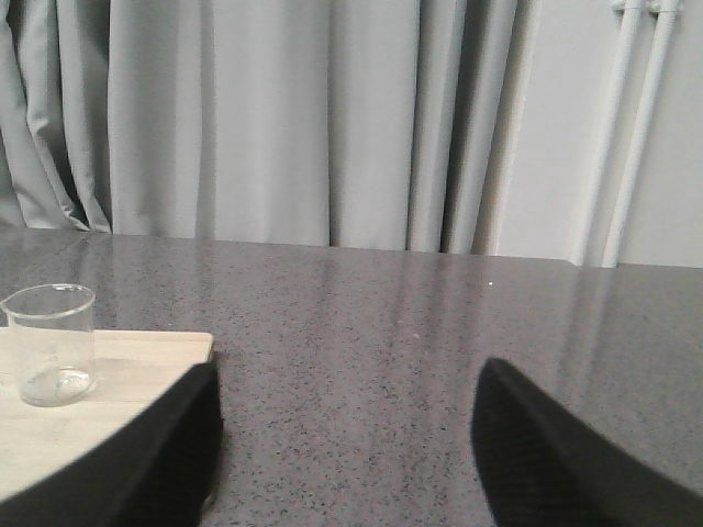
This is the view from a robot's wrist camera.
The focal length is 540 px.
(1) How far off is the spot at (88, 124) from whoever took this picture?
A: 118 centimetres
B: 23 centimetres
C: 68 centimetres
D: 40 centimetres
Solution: C
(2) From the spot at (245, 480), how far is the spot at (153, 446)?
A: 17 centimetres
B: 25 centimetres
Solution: B
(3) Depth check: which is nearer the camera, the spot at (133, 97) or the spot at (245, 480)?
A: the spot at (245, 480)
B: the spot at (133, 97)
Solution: A
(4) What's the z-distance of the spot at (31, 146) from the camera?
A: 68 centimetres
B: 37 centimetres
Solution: A
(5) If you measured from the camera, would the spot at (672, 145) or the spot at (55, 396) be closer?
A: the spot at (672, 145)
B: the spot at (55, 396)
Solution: B
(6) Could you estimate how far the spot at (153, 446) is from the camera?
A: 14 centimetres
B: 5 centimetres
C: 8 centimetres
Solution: C
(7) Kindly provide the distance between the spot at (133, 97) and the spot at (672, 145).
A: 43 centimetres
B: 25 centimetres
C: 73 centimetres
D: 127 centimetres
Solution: C
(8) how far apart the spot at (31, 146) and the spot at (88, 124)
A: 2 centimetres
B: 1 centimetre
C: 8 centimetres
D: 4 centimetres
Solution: C
